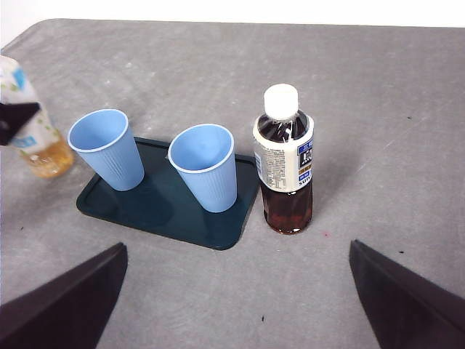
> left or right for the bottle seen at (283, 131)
Should be right.
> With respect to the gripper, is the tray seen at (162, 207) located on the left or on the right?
Looks like left.
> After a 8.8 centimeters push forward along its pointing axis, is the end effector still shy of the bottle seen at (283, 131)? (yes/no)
Yes
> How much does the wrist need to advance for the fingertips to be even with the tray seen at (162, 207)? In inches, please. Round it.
Still 13 inches.
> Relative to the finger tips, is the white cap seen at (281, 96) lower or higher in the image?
In the image, the white cap seen at (281, 96) appears higher than the finger tips.
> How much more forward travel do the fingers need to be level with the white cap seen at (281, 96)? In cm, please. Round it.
The white cap seen at (281, 96): 19 centimeters.
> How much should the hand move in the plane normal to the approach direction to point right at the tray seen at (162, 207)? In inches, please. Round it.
It's 4 inches to the left and 6 inches down in the gripper's frame.
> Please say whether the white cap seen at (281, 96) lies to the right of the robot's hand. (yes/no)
Yes
